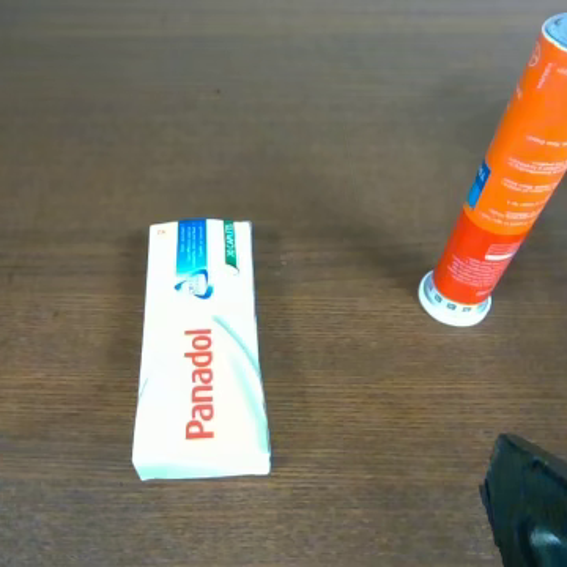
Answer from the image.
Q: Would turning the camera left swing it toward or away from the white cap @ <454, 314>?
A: away from
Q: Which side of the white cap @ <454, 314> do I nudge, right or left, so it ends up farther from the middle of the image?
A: left
